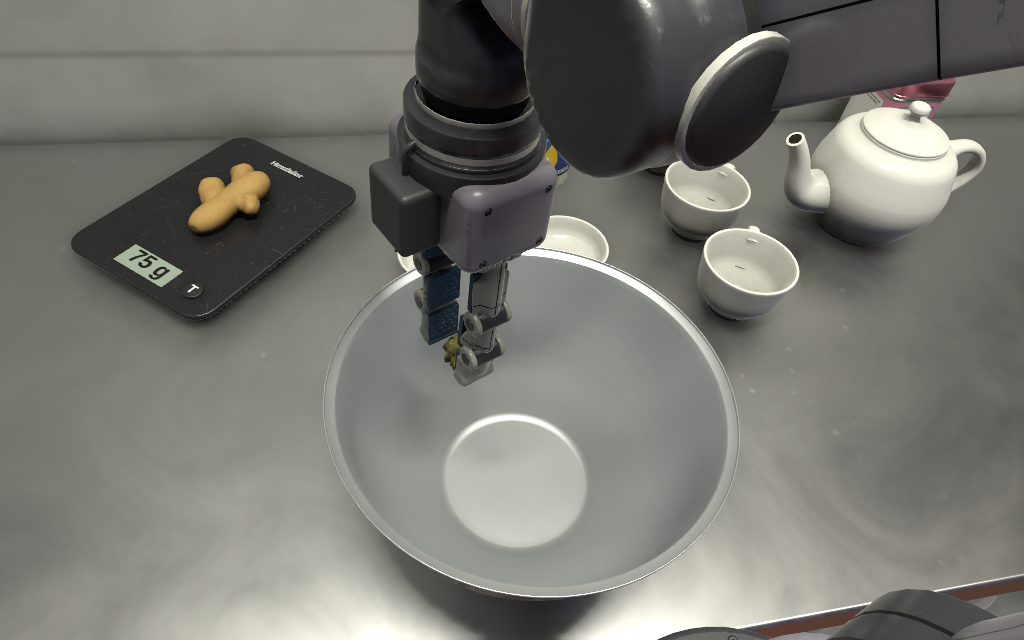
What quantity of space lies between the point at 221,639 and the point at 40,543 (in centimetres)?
14.6

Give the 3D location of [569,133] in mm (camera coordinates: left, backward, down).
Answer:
(-17, -198, -54)

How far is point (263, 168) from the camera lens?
71.3cm

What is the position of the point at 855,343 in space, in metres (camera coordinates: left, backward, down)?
(-0.329, -0.653, 0.023)

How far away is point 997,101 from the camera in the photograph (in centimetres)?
95.5

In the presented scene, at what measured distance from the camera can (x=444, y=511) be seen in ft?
1.627

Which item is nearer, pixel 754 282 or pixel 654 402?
pixel 654 402

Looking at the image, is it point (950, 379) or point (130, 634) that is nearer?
point (130, 634)

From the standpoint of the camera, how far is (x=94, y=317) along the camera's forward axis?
0.588 m

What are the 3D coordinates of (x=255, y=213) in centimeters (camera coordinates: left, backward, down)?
(24.6, -65.3, -10.2)

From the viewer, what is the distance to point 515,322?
54.9 cm

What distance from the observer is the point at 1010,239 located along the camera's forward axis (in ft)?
2.574

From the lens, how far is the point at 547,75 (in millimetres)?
198

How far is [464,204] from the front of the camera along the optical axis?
0.296 m

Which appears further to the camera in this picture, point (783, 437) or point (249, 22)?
point (249, 22)

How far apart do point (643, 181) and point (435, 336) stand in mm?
439

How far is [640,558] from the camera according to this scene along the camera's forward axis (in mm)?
426

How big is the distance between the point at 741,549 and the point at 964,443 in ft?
0.800

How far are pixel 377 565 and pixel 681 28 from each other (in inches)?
16.26

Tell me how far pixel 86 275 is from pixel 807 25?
0.644 metres

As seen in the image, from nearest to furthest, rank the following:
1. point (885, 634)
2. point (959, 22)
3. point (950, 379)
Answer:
point (959, 22)
point (885, 634)
point (950, 379)

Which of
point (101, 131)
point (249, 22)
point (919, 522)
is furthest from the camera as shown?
point (101, 131)

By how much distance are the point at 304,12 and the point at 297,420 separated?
0.416 m
